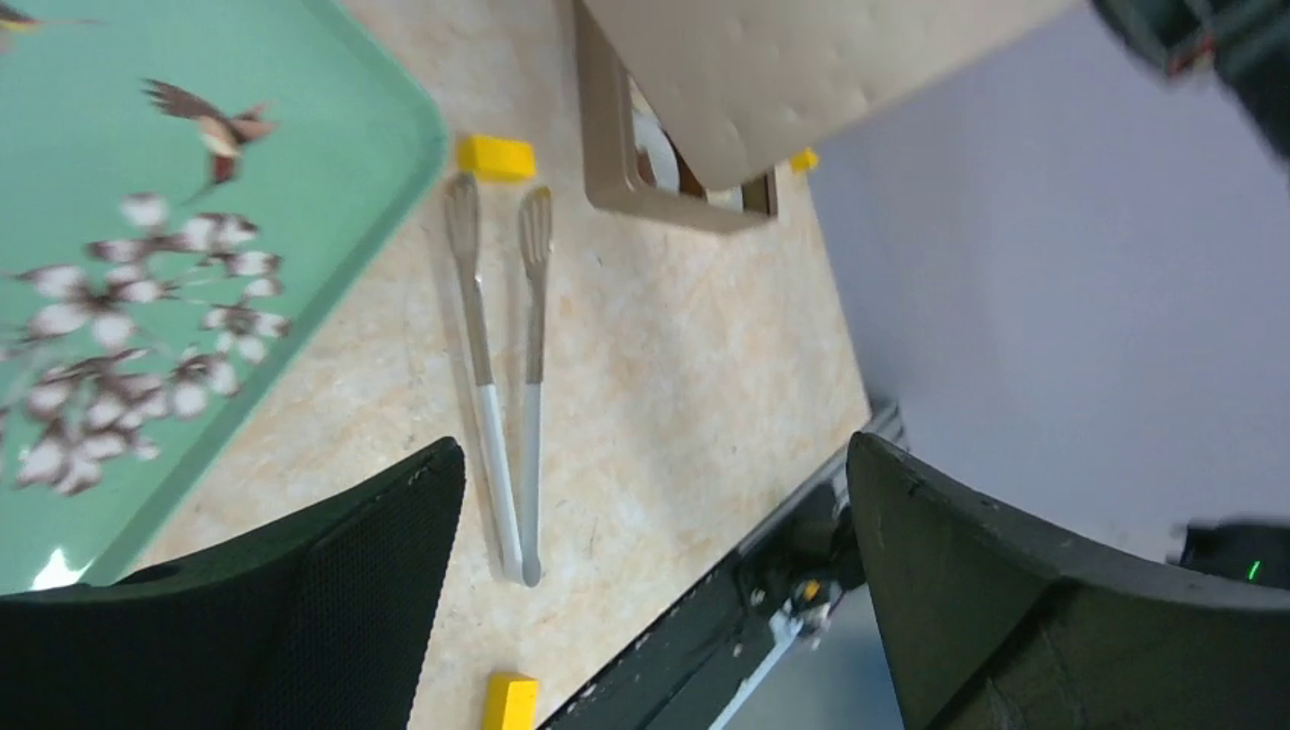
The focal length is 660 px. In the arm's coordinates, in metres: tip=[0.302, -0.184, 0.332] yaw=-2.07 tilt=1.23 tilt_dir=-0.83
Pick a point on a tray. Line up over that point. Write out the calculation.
Tray: at (225, 140)
Going straight down, the gripper lands at: (277, 488)
Error right in the picture ≈ -0.054 m
Error up in the picture ≈ 0.191 m
Picture right, in the arm's axes = (cos(yaw), sin(yaw)) = (cos(-2.07), sin(-2.07)) = (-0.479, -0.878)
Picture up, in the arm's axes = (-sin(yaw), cos(yaw)) = (0.878, -0.479)
Move = error right × picture right + error up × picture up = -0.054 × (-0.479, -0.878) + 0.191 × (0.878, -0.479) = (0.194, -0.044) m
Goal = tip + move = (0.302, -0.184) + (0.194, -0.044) = (0.496, -0.228) m
Distance to move = √(0.194² + (-0.044)²) = 0.199 m
Already lined up (within 0.02 m)? 0.199 ≥ 0.02, so no
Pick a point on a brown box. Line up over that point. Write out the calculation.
Brown box: at (619, 193)
Going straight down, the gripper lands at: (277, 488)
Error right in the picture ≈ 0.213 m
Error up in the picture ≈ 0.244 m
Picture right, in the arm's axes = (cos(yaw), sin(yaw)) = (cos(-2.07), sin(-2.07)) = (-0.479, -0.878)
Picture up, in the arm's axes = (-sin(yaw), cos(yaw)) = (0.878, -0.479)
Move = error right × picture right + error up × picture up = 0.213 × (-0.479, -0.878) + 0.244 × (0.878, -0.479) = (0.112, -0.304) m
Goal = tip + move = (0.302, -0.184) + (0.112, -0.304) = (0.414, -0.488) m
Distance to move = √(0.112² + (-0.304)²) = 0.324 m
Already lined up (within 0.02 m)? 0.324 ≥ 0.02, so no
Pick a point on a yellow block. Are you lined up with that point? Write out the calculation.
Yellow block: at (499, 158)
Going straight down, the gripper lands at: (277, 488)
Error right in the picture ≈ 0.107 m
Error up in the picture ≈ 0.236 m
Picture right, in the arm's axes = (cos(yaw), sin(yaw)) = (cos(-2.07), sin(-2.07)) = (-0.479, -0.878)
Picture up, in the arm's axes = (-sin(yaw), cos(yaw)) = (0.878, -0.479)
Move = error right × picture right + error up × picture up = 0.107 × (-0.479, -0.878) + 0.236 × (0.878, -0.479) = (0.156, -0.207) m
Goal = tip + move = (0.302, -0.184) + (0.156, -0.207) = (0.458, -0.391) m
Distance to move = √(0.156² + (-0.207)²) = 0.259 m
Lined up (within 0.02 m)? 0.259 ≥ 0.02, so no
